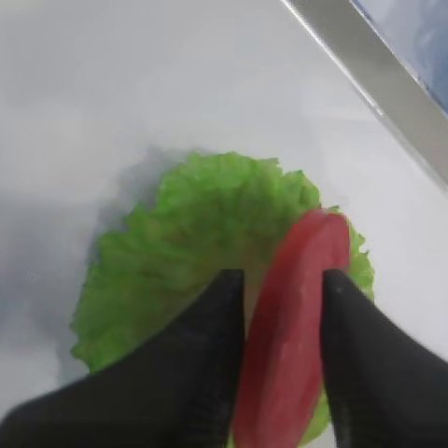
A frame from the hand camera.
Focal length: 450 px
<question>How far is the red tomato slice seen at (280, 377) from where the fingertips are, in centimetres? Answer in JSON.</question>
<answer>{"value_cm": 1.9}</answer>
